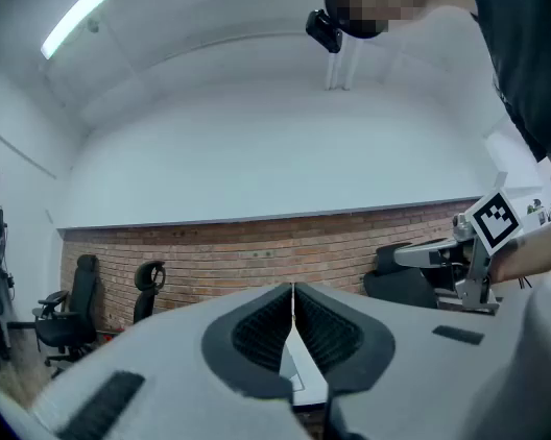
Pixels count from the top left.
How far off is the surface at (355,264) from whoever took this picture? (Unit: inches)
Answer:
Roughly 38.3 in.
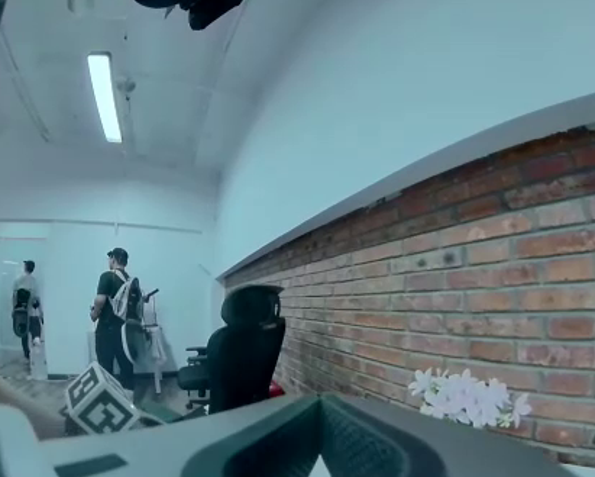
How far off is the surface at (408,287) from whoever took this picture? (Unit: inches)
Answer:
Roughly 23.5 in.
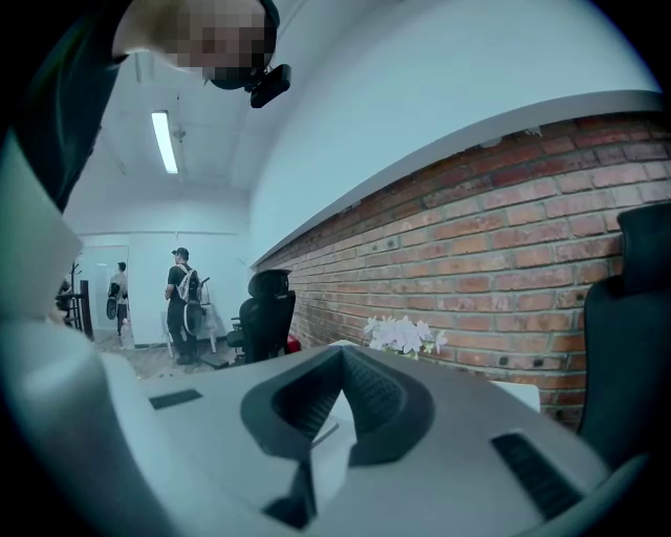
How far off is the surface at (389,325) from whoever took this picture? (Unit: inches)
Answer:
Roughly 17.8 in.
